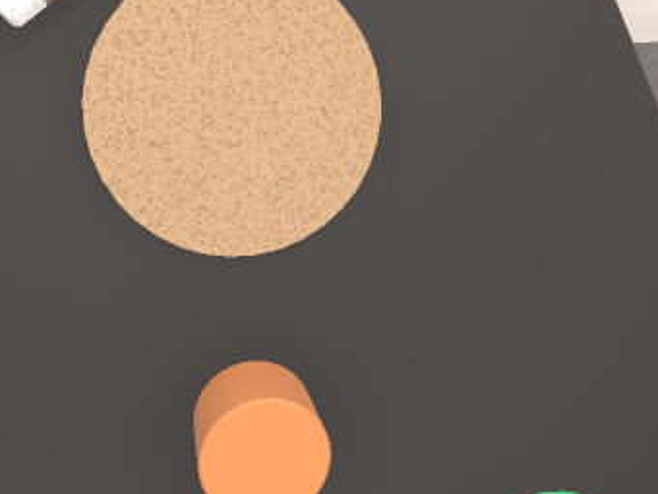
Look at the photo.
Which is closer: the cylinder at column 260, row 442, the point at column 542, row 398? The cylinder at column 260, row 442.
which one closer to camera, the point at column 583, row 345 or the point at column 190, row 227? The point at column 190, row 227.
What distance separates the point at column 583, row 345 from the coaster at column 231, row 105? ~14.8 centimetres.
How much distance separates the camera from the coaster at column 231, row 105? ~22.2 centimetres.
